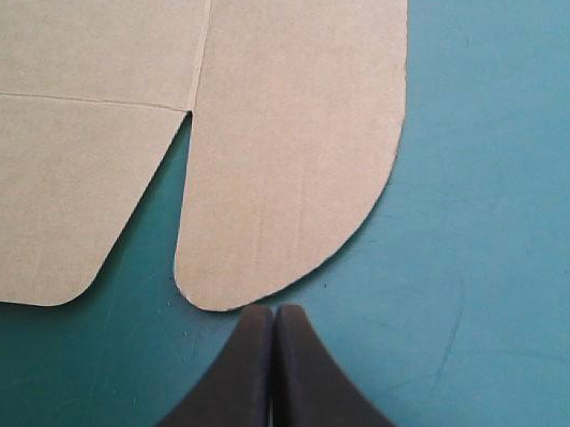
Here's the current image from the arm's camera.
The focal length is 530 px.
Question: Which one is closer up, point (364, 311) or point (237, 400)? Answer in a sentence.
Answer: Between point (364, 311) and point (237, 400), the one more in the foreground is point (237, 400).

Question: point (213, 390) or point (324, 237) nearer to camera
Answer in a sentence.
Answer: Checking point (213, 390) against point (324, 237), the one with less depth is point (213, 390).

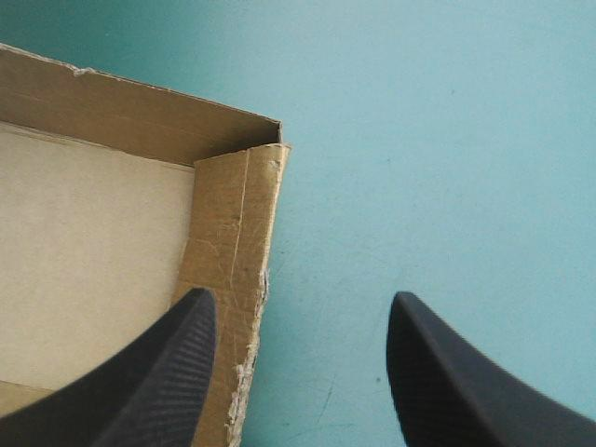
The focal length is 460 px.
Question: Which one is closer up, point (284, 402) or point (251, 324)? Answer in a sentence.
Answer: Between point (284, 402) and point (251, 324), the one more in the foreground is point (251, 324).

Question: point (428, 214) or point (242, 211) nearer to camera
Answer in a sentence.
Answer: Checking point (428, 214) against point (242, 211), the one with less depth is point (242, 211).

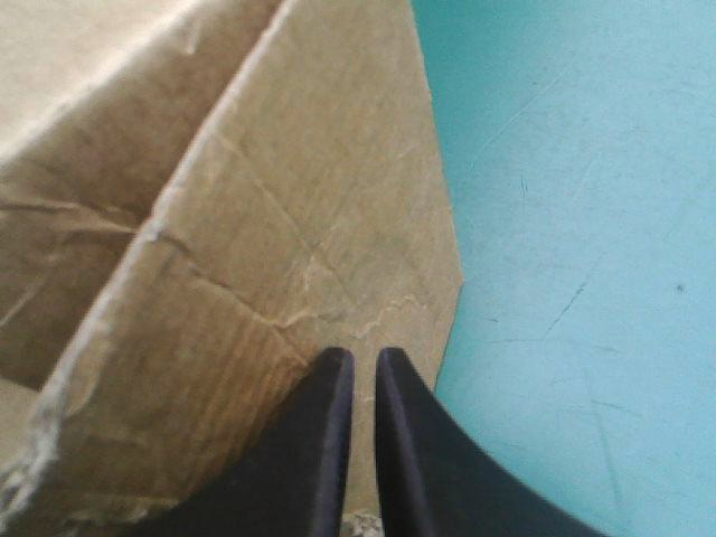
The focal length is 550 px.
Question: Which one is closer up, point (628, 90) or point (298, 156)? Answer in a sentence.
Answer: Between point (628, 90) and point (298, 156), the one more in the foreground is point (298, 156).

Question: point (358, 188) or point (487, 269) nearer to camera
Answer in a sentence.
Answer: Checking point (358, 188) against point (487, 269), the one with less depth is point (358, 188).

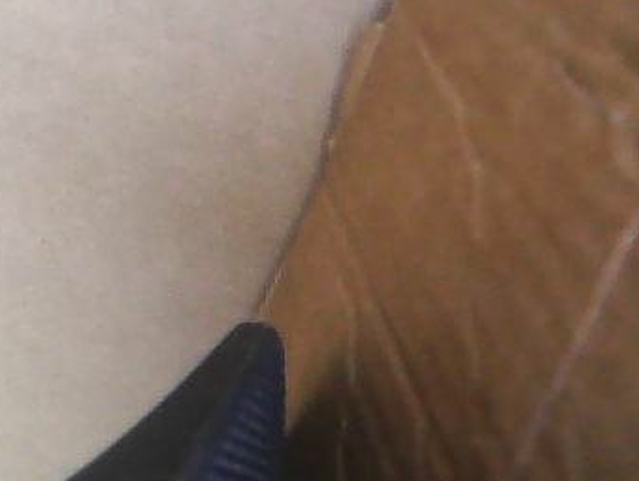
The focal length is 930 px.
Question: Which one is closer up, point (291, 455) or point (74, 436)? Answer in a sentence.
Answer: Between point (291, 455) and point (74, 436), the one more in the foreground is point (291, 455).

Question: point (536, 338) or point (112, 334) nearer to camera
Answer in a sentence.
Answer: Checking point (536, 338) against point (112, 334), the one with less depth is point (536, 338).

